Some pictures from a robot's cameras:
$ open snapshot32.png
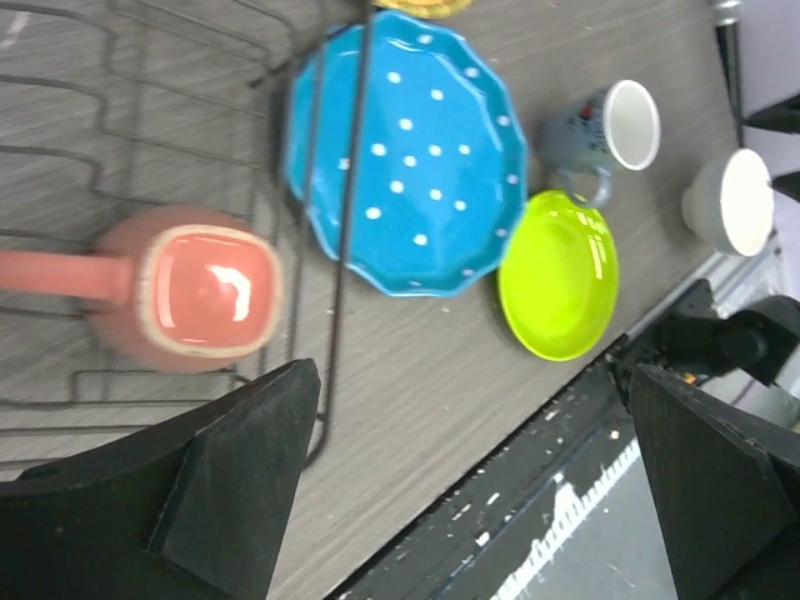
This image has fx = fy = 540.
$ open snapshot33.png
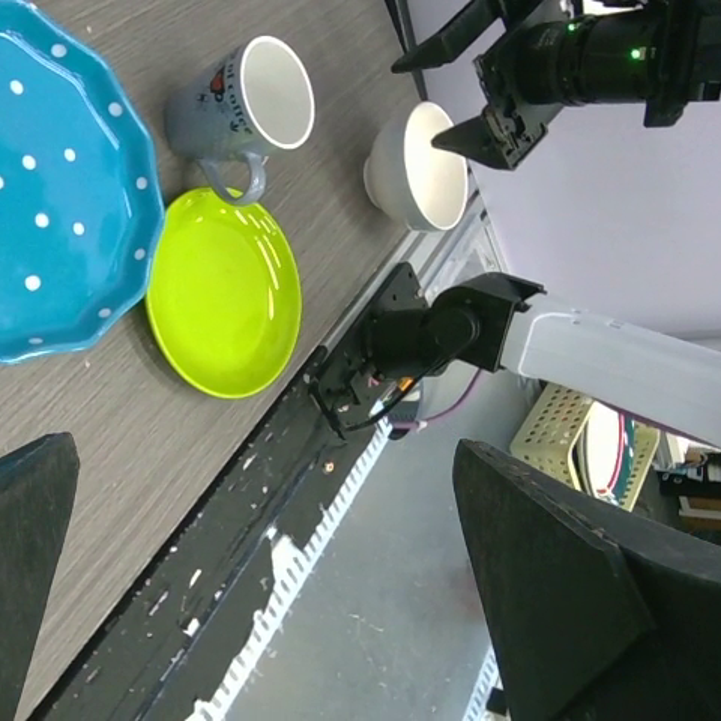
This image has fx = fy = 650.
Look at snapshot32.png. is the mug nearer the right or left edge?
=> right
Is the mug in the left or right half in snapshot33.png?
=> left
